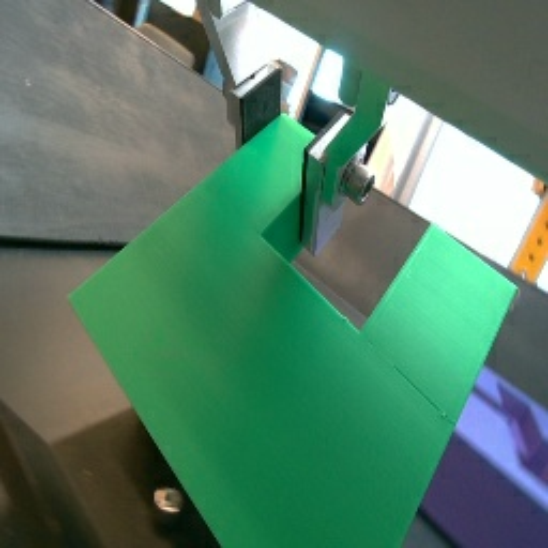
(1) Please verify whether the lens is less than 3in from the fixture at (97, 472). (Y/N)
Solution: N
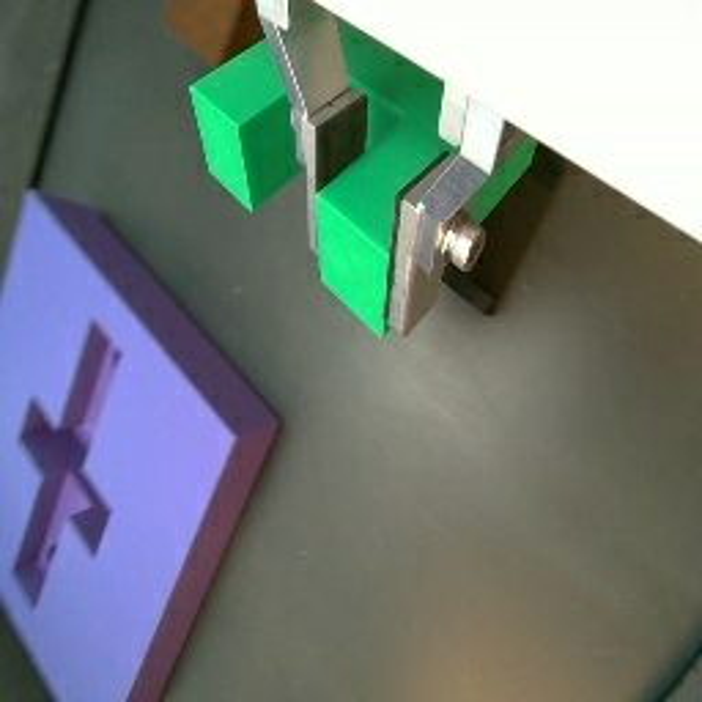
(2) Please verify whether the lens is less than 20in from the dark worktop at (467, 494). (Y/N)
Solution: Y
